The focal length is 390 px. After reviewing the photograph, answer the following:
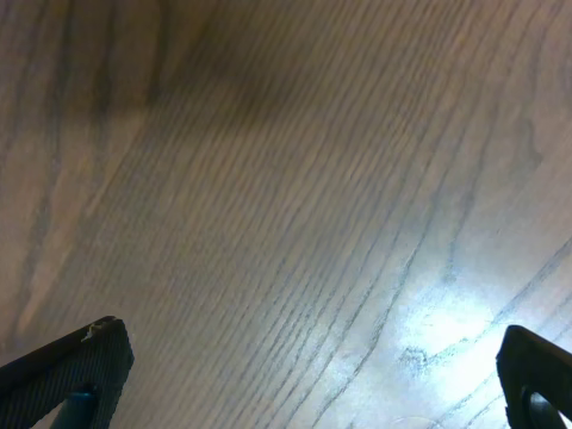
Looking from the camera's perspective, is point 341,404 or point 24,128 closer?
point 24,128

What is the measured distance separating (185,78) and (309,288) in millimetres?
121

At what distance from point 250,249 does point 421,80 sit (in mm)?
119

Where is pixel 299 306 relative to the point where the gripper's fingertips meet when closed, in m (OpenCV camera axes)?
(0.002, 0.014, 0.111)

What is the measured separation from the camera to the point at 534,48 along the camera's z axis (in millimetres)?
181

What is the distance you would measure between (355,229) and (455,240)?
5.4cm

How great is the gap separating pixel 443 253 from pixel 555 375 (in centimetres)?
13.3

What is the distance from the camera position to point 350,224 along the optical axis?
19.7cm

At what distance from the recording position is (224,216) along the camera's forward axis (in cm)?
19.7

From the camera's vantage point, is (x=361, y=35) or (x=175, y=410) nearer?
(x=361, y=35)

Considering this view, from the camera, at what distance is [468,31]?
0.180 m

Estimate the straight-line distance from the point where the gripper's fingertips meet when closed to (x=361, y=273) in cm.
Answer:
11.3

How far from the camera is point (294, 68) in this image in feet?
0.602

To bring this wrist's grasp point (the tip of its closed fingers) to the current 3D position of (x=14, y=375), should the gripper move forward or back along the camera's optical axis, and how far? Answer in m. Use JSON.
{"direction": "back", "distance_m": 0.029}

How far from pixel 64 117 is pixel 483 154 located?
8.09 inches

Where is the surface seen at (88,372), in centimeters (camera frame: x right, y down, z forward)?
(-4.1, 3.3, 8.3)

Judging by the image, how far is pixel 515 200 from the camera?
0.638 feet

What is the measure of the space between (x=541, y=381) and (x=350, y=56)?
155 mm

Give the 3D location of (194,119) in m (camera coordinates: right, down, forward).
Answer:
(-0.043, -0.045, 0.188)

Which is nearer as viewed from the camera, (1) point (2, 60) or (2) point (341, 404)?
(1) point (2, 60)

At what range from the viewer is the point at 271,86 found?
185 mm

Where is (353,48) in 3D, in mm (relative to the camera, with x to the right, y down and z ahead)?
(32, -79, 181)

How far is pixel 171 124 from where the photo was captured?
189 mm

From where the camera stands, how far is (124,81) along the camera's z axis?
0.185 metres

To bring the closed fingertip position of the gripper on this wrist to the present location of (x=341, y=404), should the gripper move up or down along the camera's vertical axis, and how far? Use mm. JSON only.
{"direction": "down", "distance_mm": 73}
